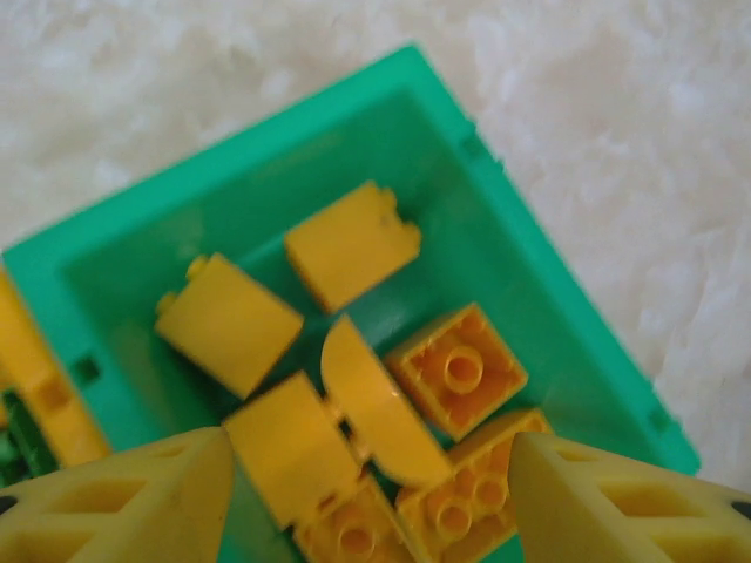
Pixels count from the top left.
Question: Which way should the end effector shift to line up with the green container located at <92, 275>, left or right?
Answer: In this image, the green container located at <92, 275> sits on the gripper's left.

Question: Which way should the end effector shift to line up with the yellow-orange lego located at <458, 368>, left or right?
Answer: In this image, the yellow-orange lego located at <458, 368> sits on the gripper's right.

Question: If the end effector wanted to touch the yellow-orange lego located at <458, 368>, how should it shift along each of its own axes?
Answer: In the tool frame, the offset from the fingertips to the yellow-orange lego located at <458, 368> is 1.2in right, 0.9in down and 2.3in forward.

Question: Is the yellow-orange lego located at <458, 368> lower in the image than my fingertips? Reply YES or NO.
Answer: NO.

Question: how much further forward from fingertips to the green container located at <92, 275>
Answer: Measured along the approach axis, the fingertips are short of the green container located at <92, 275> by 1.5in.

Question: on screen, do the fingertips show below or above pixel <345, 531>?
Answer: In the picture, the fingertips are above pixel <345, 531>.

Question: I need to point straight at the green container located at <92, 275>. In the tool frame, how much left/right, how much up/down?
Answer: To line the gripper up with the green container located at <92, 275> in its own frame, it should move 2.8in left and 0.9in up.

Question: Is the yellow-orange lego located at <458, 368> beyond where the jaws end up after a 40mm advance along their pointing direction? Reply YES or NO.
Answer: YES

